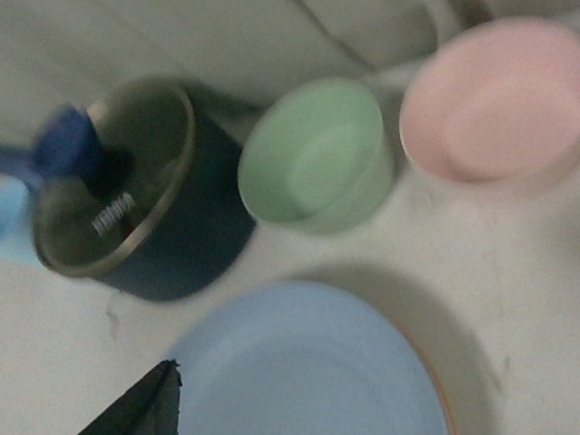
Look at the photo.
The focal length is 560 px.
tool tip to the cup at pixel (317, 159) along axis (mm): 329
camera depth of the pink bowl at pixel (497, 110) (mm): 371
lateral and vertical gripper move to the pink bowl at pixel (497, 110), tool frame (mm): right 97, down 41
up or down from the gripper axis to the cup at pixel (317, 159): down
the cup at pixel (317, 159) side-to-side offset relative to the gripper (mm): left 25
